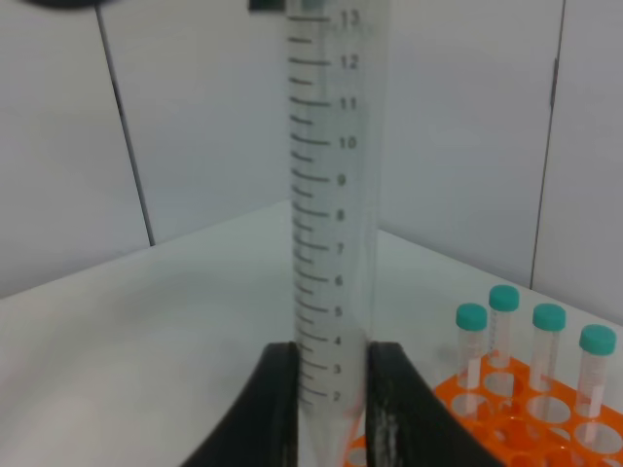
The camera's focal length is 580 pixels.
Prompt: Find out if the spot at <99, 25> is farther than 1000 mm from the camera
Response: No

Prompt: What's the z-distance of the spot at <328, 301> from the camera? Reply in plain English.
Response: Around 106 mm.

Prompt: What's the range from the camera to the spot at <607, 398>? Reply in plain English.
Response: The spot at <607, 398> sits about 496 mm away.

Prompt: I'd like the distance from the camera to the spot at <441, 419>. Reply in plain English.
Response: I'd estimate 88 mm.

Prompt: What depth would a depth sensor at the camera report for the spot at <179, 270>? Reply in plain English.
Response: It's about 742 mm away.

